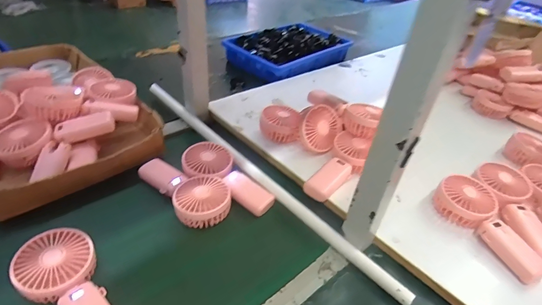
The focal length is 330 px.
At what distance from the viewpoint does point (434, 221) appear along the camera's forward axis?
1.748 feet

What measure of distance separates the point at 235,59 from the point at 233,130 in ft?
1.157

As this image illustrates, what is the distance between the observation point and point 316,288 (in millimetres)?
450

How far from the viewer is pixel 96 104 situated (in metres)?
0.613

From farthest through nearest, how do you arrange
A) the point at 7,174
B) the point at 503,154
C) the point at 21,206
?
the point at 503,154
the point at 7,174
the point at 21,206

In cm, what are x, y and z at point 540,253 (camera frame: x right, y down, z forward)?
(39.7, 15.0, 48.1)

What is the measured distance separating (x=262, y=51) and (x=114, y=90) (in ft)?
1.478

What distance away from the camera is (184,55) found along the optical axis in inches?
25.11

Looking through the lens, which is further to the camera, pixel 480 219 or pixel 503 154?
pixel 503 154

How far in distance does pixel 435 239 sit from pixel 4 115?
759 millimetres

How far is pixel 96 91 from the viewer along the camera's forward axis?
66.4 centimetres

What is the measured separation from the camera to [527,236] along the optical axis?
0.498 metres

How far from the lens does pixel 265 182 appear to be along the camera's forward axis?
1.880ft

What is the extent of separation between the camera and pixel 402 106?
1.122ft

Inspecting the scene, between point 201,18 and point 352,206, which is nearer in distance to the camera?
point 352,206

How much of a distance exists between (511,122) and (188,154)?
2.556ft

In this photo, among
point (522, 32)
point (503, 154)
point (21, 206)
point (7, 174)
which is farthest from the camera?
point (522, 32)

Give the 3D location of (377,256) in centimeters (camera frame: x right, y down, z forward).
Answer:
(16.0, 15.6, 49.2)

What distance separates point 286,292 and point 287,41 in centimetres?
78.4

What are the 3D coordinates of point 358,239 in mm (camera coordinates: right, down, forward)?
(127, 128, 478)

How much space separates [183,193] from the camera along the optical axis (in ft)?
1.699

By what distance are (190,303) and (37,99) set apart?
0.448m
